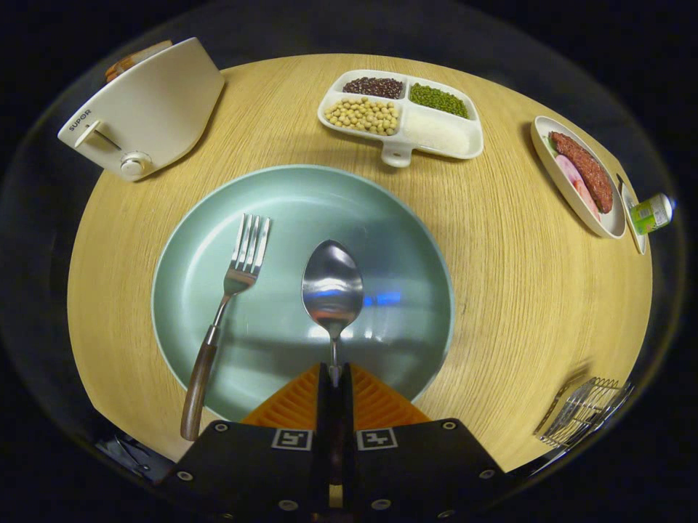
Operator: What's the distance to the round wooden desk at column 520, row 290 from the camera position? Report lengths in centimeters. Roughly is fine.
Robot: About 16 cm from the camera.
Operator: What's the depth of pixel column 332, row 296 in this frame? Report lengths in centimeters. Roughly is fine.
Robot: It's roughly 14 cm from the lens.
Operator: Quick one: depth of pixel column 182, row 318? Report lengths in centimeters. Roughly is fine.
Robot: 14 cm.
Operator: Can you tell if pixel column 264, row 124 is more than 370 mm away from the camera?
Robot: No
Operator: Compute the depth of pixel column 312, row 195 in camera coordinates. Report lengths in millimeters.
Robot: 159 mm from the camera.
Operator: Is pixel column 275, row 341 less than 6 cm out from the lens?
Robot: No
